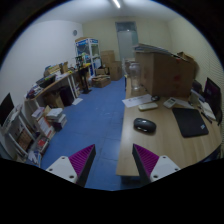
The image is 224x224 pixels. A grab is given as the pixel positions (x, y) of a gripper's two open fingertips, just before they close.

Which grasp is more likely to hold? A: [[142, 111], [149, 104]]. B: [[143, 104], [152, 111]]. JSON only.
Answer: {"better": "B", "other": "slips"}

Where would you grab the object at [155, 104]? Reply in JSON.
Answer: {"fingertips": [[143, 103], [149, 112]]}

